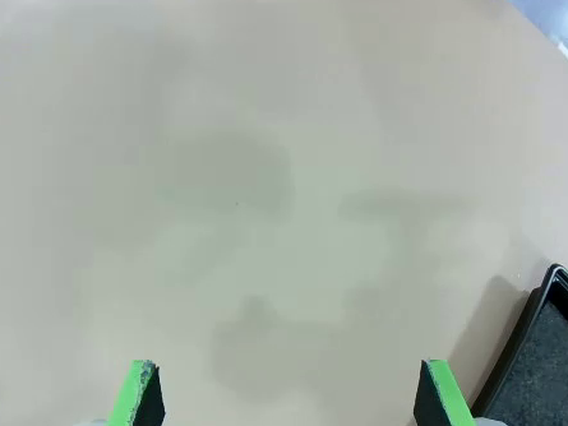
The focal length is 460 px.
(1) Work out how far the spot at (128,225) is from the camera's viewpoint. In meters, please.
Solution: 0.243
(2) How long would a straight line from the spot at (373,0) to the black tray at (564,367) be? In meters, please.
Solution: 0.291
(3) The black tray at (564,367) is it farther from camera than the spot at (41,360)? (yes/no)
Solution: Yes
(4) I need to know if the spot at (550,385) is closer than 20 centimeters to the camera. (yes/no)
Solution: No
